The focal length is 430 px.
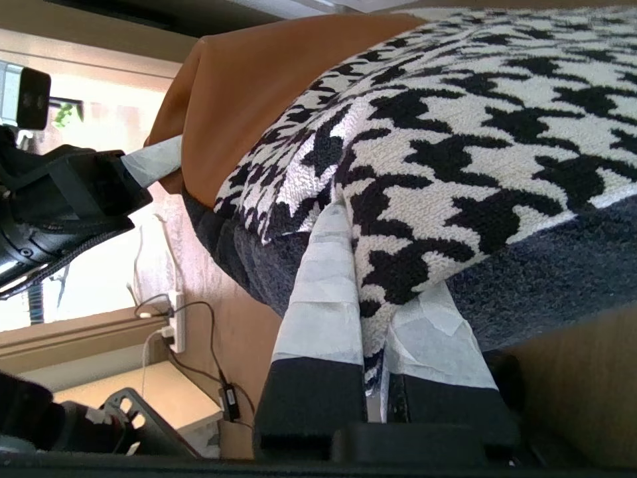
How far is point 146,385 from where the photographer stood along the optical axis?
4.690 ft

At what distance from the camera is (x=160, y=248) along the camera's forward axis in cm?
172.5

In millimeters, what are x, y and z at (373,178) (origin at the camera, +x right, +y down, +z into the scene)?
(16, -17, 122)

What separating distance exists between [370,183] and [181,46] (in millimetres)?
646

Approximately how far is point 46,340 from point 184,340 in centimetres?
42.4

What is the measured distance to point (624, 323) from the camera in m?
0.50

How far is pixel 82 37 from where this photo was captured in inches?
22.46

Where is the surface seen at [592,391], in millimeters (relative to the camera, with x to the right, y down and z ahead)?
(346, 192, 533)

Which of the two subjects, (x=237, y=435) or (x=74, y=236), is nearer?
(x=74, y=236)

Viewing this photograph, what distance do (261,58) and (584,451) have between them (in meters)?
0.61

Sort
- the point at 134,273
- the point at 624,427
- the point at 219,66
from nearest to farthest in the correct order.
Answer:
the point at 219,66
the point at 624,427
the point at 134,273

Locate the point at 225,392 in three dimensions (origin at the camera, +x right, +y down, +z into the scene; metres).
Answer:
(-0.277, 0.462, 1.287)

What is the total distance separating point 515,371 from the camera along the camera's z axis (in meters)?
0.60

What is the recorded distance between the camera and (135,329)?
150.3cm

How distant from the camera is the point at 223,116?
0.25m

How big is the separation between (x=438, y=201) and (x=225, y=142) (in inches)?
6.68

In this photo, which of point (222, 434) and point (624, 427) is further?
point (222, 434)

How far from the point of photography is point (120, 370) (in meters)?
1.47

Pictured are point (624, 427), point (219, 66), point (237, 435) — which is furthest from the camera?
point (237, 435)

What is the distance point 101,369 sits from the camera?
1433 mm

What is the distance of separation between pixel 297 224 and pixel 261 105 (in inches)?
4.83

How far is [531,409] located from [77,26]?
31.75 inches

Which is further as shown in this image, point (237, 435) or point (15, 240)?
point (237, 435)
